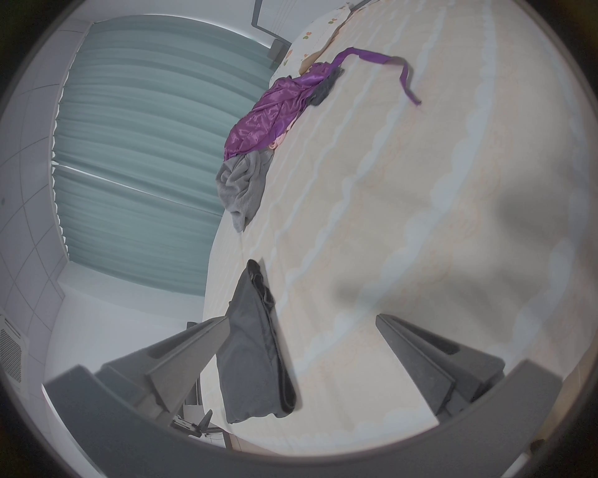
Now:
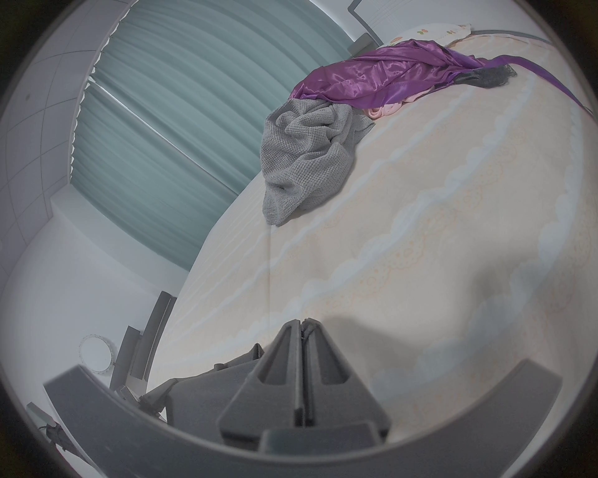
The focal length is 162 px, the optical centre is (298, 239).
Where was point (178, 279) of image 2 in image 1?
[196, 305]
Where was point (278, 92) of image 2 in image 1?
[222, 118]
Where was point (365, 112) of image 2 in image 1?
[267, 147]
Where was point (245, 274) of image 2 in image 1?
[235, 262]
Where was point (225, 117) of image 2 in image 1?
[187, 155]
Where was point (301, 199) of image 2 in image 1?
[243, 217]
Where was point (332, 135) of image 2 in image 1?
[248, 178]
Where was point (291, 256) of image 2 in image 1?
[248, 243]
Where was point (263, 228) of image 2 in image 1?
[237, 235]
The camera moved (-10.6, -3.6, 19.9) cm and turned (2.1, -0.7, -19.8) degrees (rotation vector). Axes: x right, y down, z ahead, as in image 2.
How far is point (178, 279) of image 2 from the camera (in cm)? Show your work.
Match in image 1: (196, 305)
Lens distortion: too large to triangulate
Depth ≈ 200.3 cm
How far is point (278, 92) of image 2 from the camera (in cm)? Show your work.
Match in image 1: (222, 118)
Lens distortion: too large to triangulate
Depth ≈ 99.1 cm
